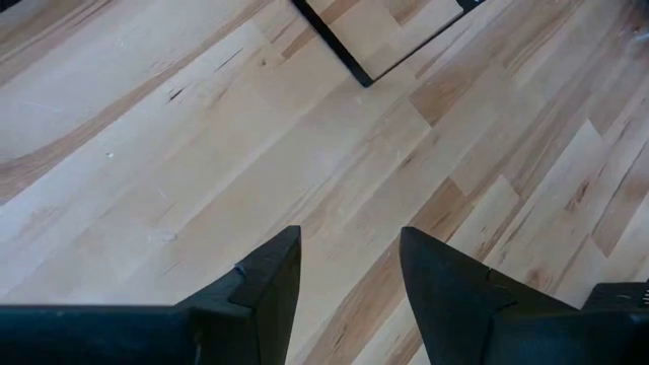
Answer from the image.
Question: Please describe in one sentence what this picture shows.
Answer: The picture shows a light wooden surface made of diagonal planks, with two dark gripper fingers at the bottom edge and the corner of a black-edged object at the top.

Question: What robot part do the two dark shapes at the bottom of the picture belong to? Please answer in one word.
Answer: Gripper

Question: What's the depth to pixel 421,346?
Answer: Measured from the camera, pixel 421,346 is 0.304 m away.

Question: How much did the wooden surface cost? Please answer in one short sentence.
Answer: The price of the wooden surface cannot be determined from the photo.

